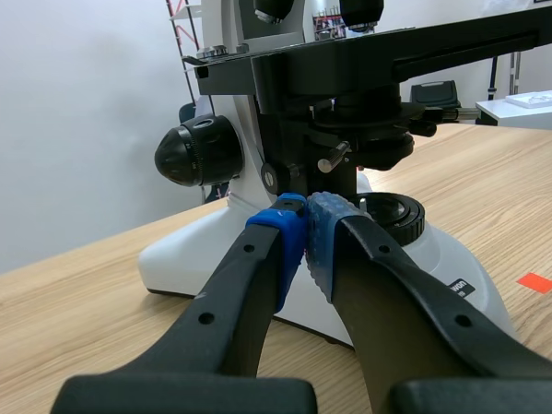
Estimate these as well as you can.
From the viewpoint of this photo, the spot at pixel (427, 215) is 39.2 centimetres away.
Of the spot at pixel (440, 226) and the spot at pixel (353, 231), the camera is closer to the spot at pixel (353, 231).
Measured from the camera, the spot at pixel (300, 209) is 12.1 centimetres away.
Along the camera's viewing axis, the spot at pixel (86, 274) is 39.0 centimetres out.
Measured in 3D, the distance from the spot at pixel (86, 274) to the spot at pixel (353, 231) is 37.3 centimetres.
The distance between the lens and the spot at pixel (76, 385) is 4.4 centimetres.
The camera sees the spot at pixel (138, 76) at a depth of 123.1 centimetres.
